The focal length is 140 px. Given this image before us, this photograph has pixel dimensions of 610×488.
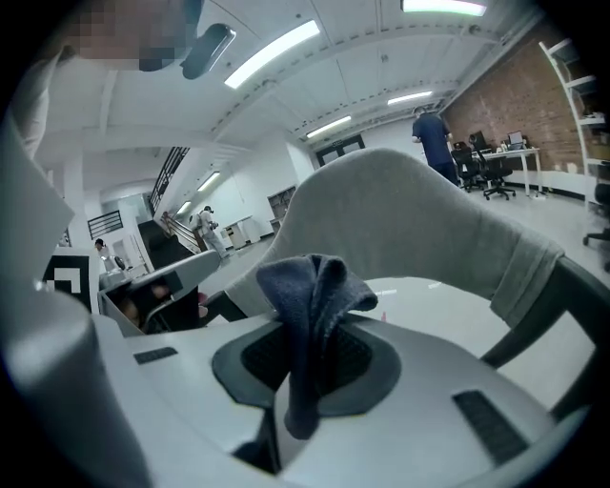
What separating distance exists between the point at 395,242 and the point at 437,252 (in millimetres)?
75

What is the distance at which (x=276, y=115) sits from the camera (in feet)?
8.348

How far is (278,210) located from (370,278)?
3566 mm

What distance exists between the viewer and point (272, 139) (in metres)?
3.099

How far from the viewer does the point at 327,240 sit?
31.0 centimetres

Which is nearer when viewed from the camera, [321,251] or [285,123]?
[321,251]

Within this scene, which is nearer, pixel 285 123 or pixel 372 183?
pixel 372 183

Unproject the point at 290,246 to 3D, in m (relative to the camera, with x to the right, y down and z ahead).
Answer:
(-0.045, 0.016, 0.318)

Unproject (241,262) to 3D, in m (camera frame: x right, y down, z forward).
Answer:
(-1.313, 0.446, 2.564)

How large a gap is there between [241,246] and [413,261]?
177.86 inches

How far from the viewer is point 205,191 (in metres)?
4.441

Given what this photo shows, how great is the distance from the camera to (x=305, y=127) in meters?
3.398

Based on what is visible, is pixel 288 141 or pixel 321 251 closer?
pixel 321 251

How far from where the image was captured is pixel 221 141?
95.28 inches

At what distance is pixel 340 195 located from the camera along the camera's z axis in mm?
285

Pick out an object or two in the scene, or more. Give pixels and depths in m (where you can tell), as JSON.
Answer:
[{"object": "backrest", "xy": [405, 214], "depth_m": 0.217}, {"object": "cloth", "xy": [310, 300]}]

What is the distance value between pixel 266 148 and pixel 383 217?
3962mm

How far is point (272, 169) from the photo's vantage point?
3365 millimetres
